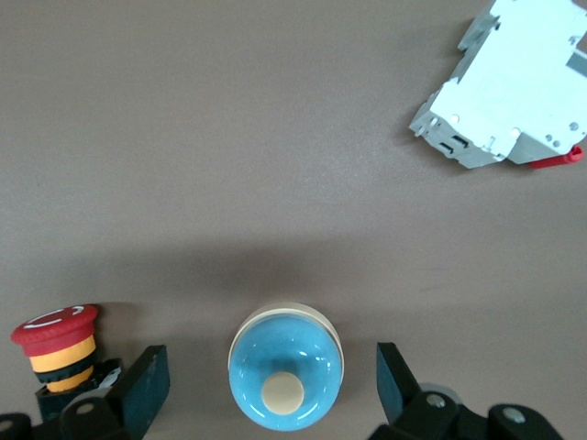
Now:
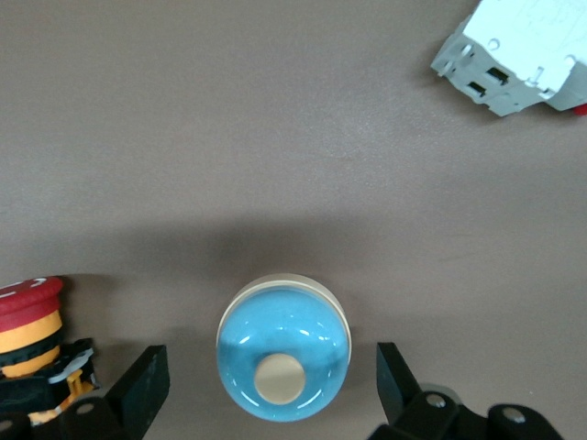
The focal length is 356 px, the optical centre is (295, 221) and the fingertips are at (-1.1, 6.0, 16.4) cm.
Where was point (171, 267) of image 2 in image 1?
[190, 296]
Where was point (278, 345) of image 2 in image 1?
[281, 365]
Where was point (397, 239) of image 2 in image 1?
[383, 272]
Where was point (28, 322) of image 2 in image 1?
[71, 345]
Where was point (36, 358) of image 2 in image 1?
[75, 376]
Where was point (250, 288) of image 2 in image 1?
[258, 315]
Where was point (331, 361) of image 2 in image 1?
[326, 378]
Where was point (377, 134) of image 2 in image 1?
[365, 183]
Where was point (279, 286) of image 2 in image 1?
[281, 314]
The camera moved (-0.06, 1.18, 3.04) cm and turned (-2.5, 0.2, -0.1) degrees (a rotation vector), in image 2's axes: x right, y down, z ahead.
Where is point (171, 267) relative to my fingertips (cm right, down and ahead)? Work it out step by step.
In image 1: (190, 296)
Lens distortion: small
Corrected for the turn = (190, 296) rotated by (2.5, -0.2, 0.1) degrees = (189, 280)
Shift in x = 189 − 171 = 18 px
Pixels from centre = 189 − 295 = -106 px
Depth = (focal length × move right − pixels from centre × move ahead) / shift = (356 × (-0.06) − (-106) × 3.04) / 18 = (-21.36 − (-322.24)) / 18 = 300.88 / 18 = 16.7 cm
Right of the camera = (x − centre x) × depth / focal length = (171 − 295) × 16.7 / 356 = -5.8 cm
Down from the camera = (y − centre y) × depth / focal length = (267 − 221) × 16.7 / 356 = 2.2 cm
Offset = (right, down, depth) − fingertips = (-5.8, 2.2, 16.7) − (-1.1, 6.0, 16.4) = (-4.7, -3.8, 0.3) cm
Would closing now pinch that exact spot? no
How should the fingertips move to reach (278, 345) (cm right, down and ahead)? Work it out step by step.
In image 1: (281, 365)
Lens distortion: small
Corrected for the turn = (281, 365) rotated by (2.5, -0.2, 0.1) degrees = (280, 347)
Shift in x = 280 − 278 = 2 px, too small to triangulate
Depth by eye ≈ 14.1 cm
Right of the camera = (x − centre x) × depth / focal length = (278 − 295) × 14.1 / 356 = -0.7 cm
Down from the camera = (y − centre y) × depth / focal length = (345 − 221) × 14.1 / 356 = 4.9 cm
Offset = (right, down, depth) − fingertips = (-0.7, 4.9, 14.1) − (-1.1, 6.0, 16.4) = (0.4, -1.1, -2.3) cm
Would closing now pinch that exact spot? maybe
